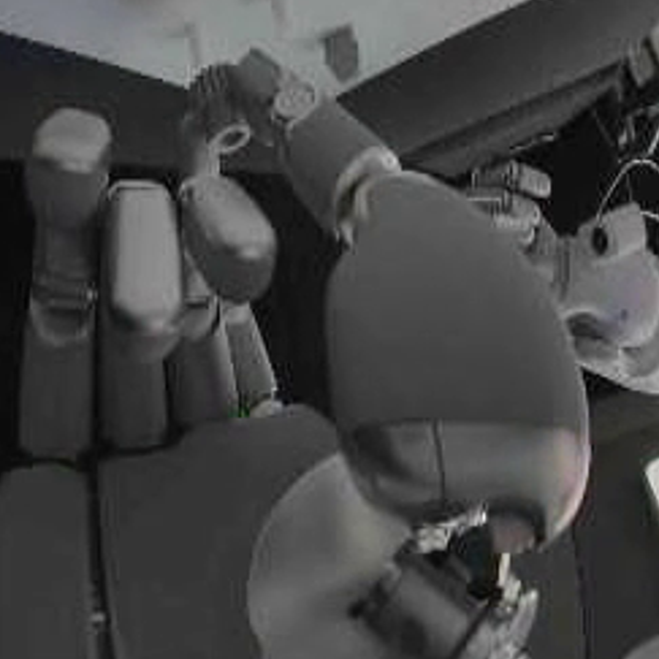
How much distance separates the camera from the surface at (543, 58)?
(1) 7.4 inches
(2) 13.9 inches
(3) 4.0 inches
(2)
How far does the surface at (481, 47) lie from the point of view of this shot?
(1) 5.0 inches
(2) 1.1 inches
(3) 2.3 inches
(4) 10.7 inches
(4)
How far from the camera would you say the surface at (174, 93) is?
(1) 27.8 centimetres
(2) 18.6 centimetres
(2)
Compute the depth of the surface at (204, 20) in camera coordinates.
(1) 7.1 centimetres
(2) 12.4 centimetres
(2)
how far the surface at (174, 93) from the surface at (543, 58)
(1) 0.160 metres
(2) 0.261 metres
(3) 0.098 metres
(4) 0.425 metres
(4)
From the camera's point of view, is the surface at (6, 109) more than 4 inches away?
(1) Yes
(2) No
(1)
